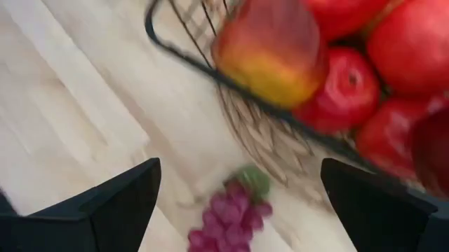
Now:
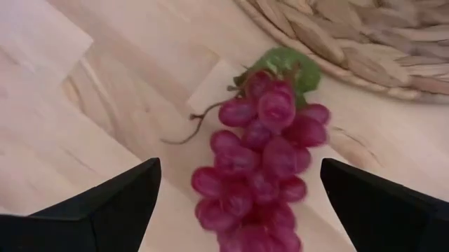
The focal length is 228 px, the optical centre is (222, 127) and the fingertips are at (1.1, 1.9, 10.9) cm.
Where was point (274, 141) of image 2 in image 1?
[233, 225]
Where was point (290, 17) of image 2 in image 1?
[259, 152]
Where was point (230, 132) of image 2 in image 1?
[214, 213]
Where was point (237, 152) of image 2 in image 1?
[214, 226]
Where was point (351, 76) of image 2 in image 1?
[290, 191]
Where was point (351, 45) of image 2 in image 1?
[291, 176]
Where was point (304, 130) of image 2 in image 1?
[250, 220]
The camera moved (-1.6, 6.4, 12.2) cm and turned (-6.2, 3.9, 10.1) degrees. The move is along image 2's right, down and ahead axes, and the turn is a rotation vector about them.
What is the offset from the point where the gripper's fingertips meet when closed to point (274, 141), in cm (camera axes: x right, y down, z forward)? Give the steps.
Same point in image 1: (233, 225)
Lens distortion: small
Without the rotation = (233, 225) rotated by (6.2, -3.9, -10.1) degrees = (232, 195)
Disparity in y = 195 - 141 = 54 px
Pixels from centre = 195 - 127 = 68 px
Depth = (focal length * move down - pixels from centre * move ahead) / disparity = (228 * 6.4 - 68 * 12.2) / 54 = (1459.2 - 829.6) / 54 = 629.6 / 54 = 11.7 cm
Right of the camera = (x - centre x) * depth / focal length = (274 - 222) * 11.7 / 228 = 2.7 cm
Down from the camera = (y - centre y) * depth / focal length = (141 - 127) * 11.7 / 228 = 0.7 cm
From the fingertips = (right, down, depth) - fingertips = (2.7, 0.7, 11.7) - (1.1, 1.9, 10.9) = (1.6, -1.2, 0.8) cm
Would closing now pinch that exact spot? maybe
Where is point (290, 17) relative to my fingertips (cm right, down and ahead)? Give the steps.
Same point in image 1: (259, 152)
Lens distortion: small
Without the rotation = (259, 152) rotated by (6.2, -3.9, -10.1) degrees = (245, 122)
Disparity in y = 122 - 17 = 105 px
Pixels from centre = 122 - 127 = -5 px
Depth = (focal length * move down - pixels from centre * move ahead) / disparity = (228 * 6.4 - (-5) * 12.2) / 105 = (1459.2 - (-61)) / 105 = 1520.2 / 105 = 14.5 cm
Right of the camera = (x - centre x) * depth / focal length = (290 - 222) * 14.5 / 228 = 4.3 cm
Down from the camera = (y - centre y) * depth / focal length = (17 - 127) * 14.5 / 228 = -7.0 cm
From the fingertips = (right, down, depth) - fingertips = (4.3, -7.0, 14.5) - (1.1, 1.9, 10.9) = (3.2, -8.9, 3.6) cm
Would closing now pinch that exact spot? no
